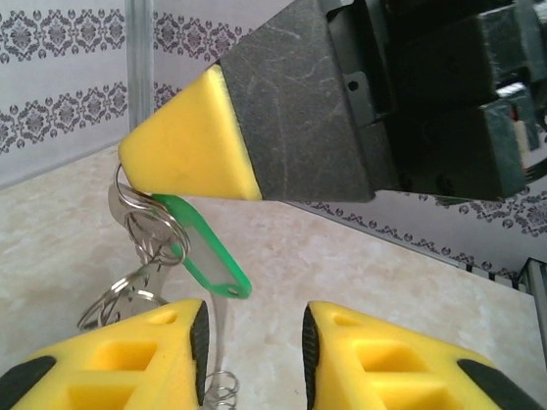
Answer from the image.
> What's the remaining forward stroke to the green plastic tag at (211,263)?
approximately 0.03 meters
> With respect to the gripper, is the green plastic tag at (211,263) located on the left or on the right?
left
